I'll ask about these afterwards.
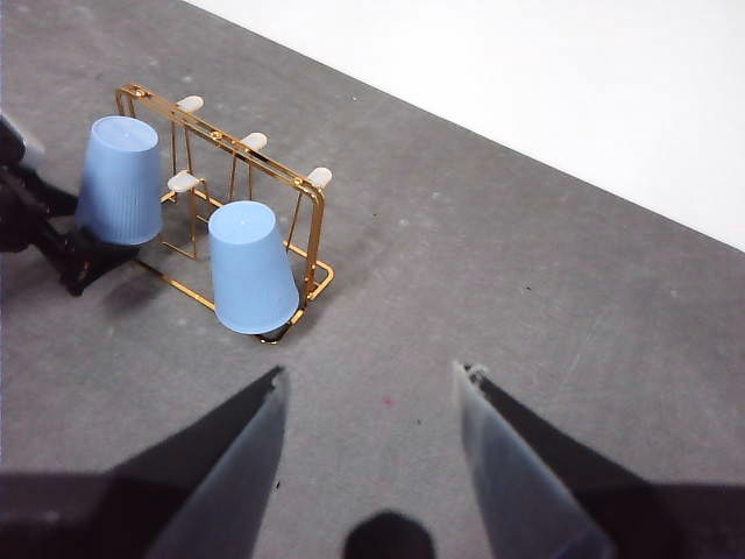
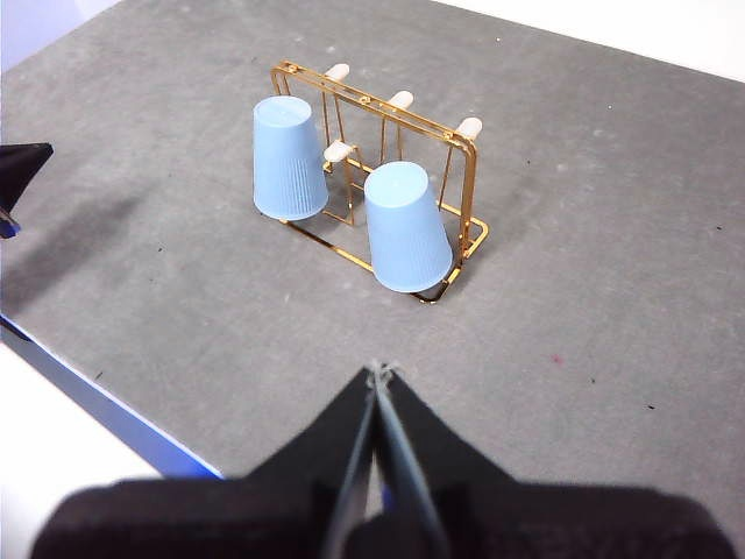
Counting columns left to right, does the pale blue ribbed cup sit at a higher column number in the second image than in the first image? yes
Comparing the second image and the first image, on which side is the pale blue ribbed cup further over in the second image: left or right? right
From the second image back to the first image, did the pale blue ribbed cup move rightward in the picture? no
